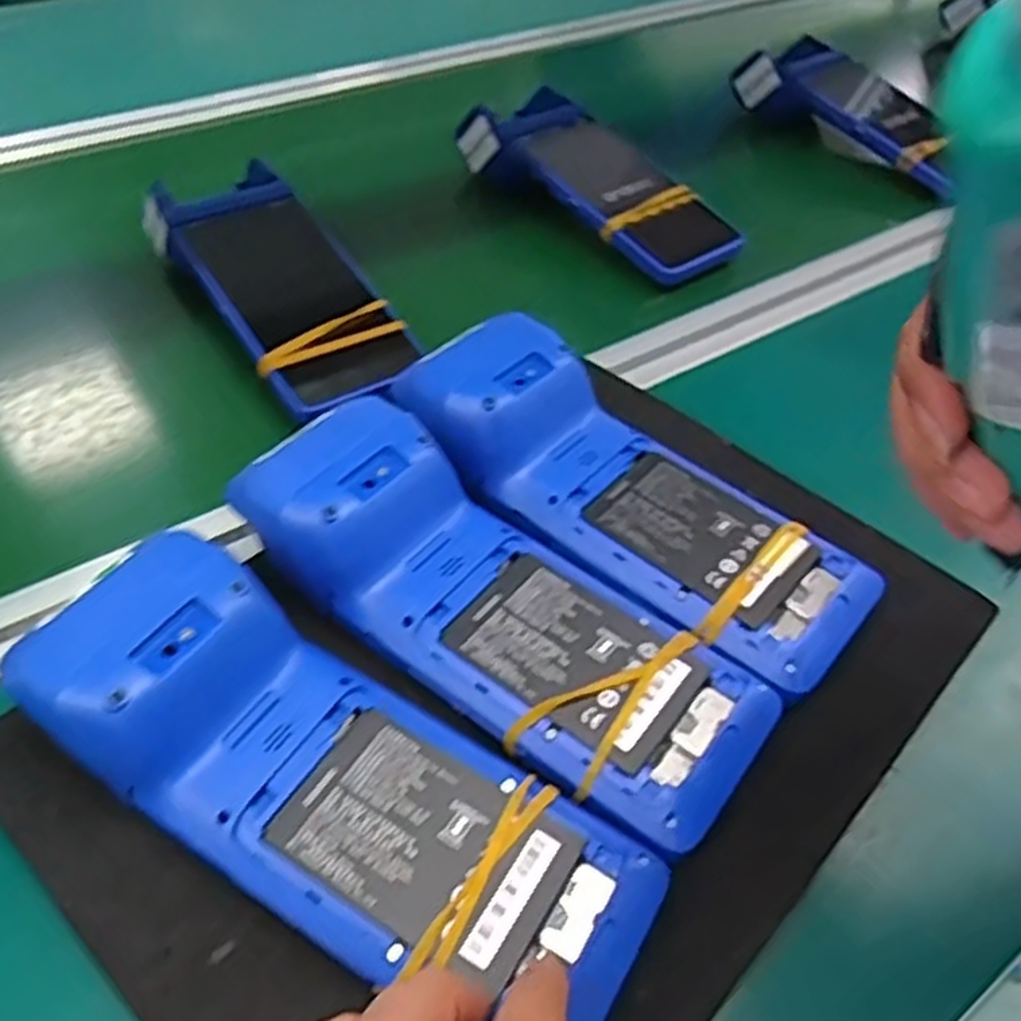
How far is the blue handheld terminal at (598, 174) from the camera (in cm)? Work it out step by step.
Edge pixels: (472, 109), (729, 259)
Physical size ≈ 20.7 cm
Size in pixels = √((729 − 472)² + (259 − 109)²) = 298 px
Focal length ≈ 890 px
Distance from the camera = focal length × physical size / size in pixels = 890 × 20.7 / 298 = 61.8 cm
